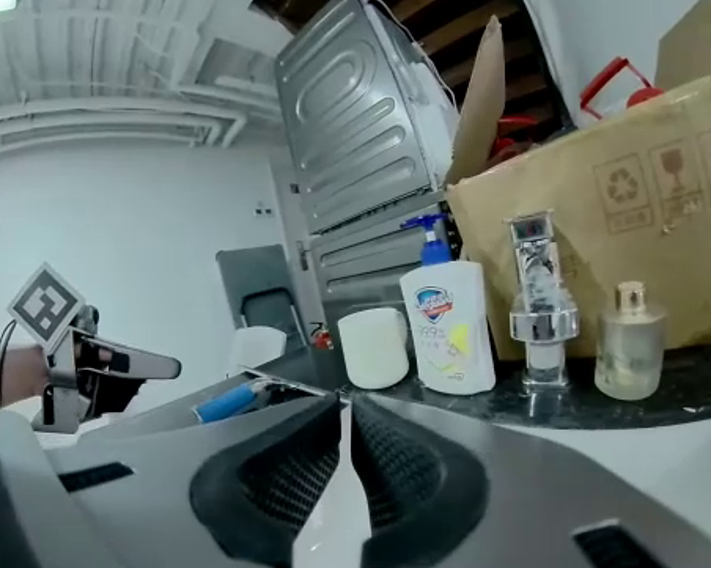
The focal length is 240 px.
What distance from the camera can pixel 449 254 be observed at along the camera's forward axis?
254 millimetres

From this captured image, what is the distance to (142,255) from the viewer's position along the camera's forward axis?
4.815 ft

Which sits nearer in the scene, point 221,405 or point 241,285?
point 221,405

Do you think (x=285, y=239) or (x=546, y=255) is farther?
(x=285, y=239)

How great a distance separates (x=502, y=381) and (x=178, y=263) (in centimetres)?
219.7

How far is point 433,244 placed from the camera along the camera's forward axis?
10.09 inches

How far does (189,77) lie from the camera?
1.20 metres

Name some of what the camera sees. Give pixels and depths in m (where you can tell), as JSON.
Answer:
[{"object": "small glass bottle", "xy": [628, 342]}, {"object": "blue handle", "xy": [224, 405], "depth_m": 0.277}]

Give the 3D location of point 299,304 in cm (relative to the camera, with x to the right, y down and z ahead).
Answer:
(-60.9, 22.7, 255.0)

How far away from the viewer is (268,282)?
6.956 ft

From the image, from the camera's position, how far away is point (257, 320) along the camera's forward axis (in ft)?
6.49

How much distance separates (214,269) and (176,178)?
92.1 cm

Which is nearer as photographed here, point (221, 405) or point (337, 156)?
point (221, 405)

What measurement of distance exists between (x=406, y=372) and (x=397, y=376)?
0.68 inches

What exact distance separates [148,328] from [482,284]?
6.981 feet

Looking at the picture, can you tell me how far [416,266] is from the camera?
2.046 feet

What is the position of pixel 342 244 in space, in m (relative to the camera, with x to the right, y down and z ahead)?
(-0.044, -0.131, 0.784)

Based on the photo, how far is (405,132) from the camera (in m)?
0.57
